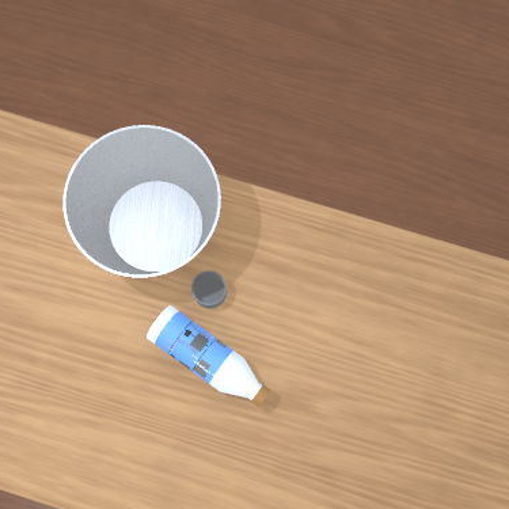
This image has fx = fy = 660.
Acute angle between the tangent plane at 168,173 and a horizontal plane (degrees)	77
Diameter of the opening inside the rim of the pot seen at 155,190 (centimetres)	19.7
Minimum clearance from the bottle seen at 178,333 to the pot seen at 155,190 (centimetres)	4.5
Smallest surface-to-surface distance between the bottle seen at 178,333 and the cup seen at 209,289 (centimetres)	2.6
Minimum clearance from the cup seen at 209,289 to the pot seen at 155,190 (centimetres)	2.2
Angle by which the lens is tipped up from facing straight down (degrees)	12
